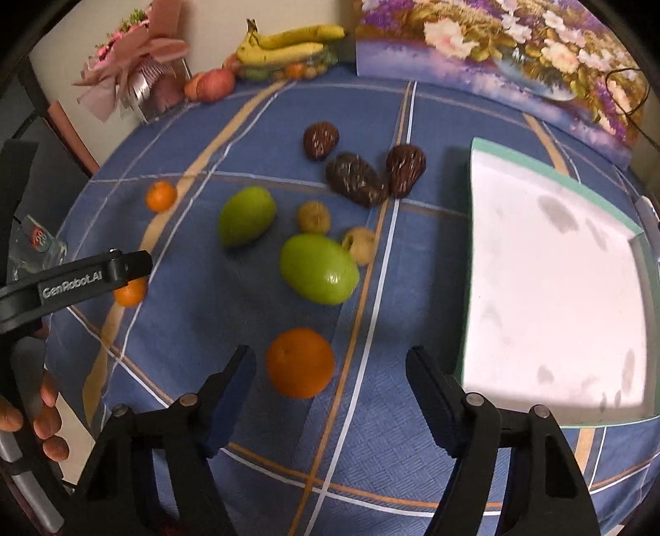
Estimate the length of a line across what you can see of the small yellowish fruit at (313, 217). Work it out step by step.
Actual span ≈ 2.4 cm
Edge pixels: (296, 216), (330, 218)
Apparent span = √((330 − 296)² + (218 − 216)²) = 34 px
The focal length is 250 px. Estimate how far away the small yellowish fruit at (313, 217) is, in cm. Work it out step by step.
Distance from the camera = focal length × actual span ÷ apparent span = 250 × 2.4 ÷ 34 = 17.6 cm
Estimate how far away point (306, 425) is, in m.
0.133
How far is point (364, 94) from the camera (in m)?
0.277
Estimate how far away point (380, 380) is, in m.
0.140
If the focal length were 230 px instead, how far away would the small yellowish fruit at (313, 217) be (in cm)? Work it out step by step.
Distance from the camera = focal length × actual span ÷ apparent span = 230 × 2.4 ÷ 34 = 16.2 cm
